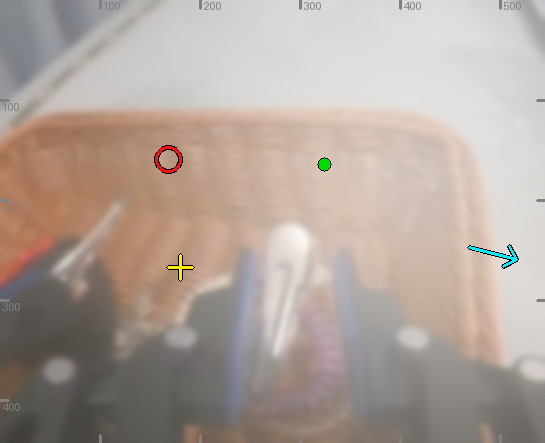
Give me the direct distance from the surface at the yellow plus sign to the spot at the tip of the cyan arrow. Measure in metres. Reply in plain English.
In the real scene, the surface at the yellow plus sign and the spot at the tip of the cyan arrow are separated by 0.188 meters, point to point.
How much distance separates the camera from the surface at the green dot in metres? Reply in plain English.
The camera is separated from the surface at the green dot by 0.200 meters.
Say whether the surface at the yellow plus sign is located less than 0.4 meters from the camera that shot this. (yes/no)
yes
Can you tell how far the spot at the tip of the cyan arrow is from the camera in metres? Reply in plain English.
The depth at the spot at the tip of the cyan arrow is 0.199 meters.
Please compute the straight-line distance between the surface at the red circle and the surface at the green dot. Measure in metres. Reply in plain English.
The direct distance between the surface at the red circle and the surface at the green dot works out to 0.090 meters.
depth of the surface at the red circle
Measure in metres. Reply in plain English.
The distance between the camera and the surface at the red circle comes out to 0.225 meters.
